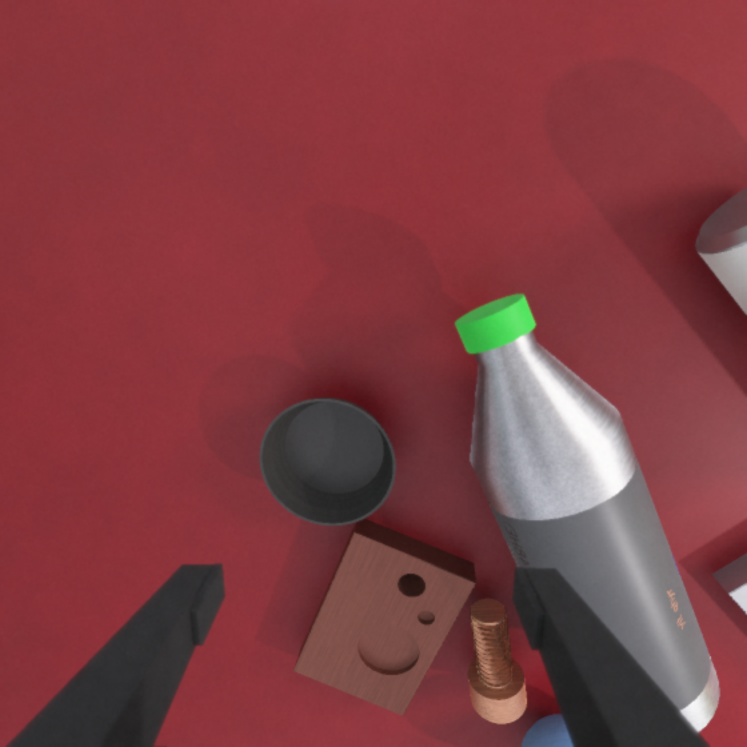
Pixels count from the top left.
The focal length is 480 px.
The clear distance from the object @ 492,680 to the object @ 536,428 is 2 cm.
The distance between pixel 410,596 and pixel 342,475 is 8 cm.
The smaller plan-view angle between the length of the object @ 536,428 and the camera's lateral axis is 65°.
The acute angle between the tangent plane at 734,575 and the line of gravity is 0°.
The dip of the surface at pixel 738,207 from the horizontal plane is 90°.
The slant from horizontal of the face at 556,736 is 87°.
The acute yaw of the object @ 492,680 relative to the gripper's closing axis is 81°.
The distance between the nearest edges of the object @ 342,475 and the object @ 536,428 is 4 cm.
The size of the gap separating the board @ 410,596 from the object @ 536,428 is 3 cm.
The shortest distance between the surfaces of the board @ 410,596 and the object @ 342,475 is 1 cm.
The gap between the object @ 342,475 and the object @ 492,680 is 8 cm.
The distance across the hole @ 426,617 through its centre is 1 cm.
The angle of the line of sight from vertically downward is 16°.
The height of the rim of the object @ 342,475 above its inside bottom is 2 cm.
